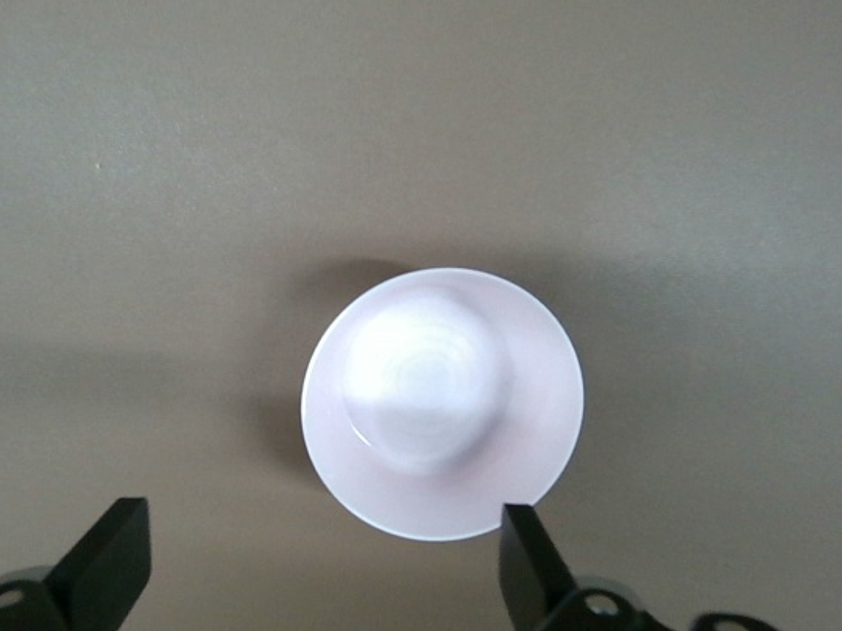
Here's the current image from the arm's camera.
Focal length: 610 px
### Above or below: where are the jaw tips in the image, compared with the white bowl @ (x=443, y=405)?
below

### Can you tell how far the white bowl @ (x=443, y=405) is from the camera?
approximately 29.7 centimeters

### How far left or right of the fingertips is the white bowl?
right by 4.9 centimeters

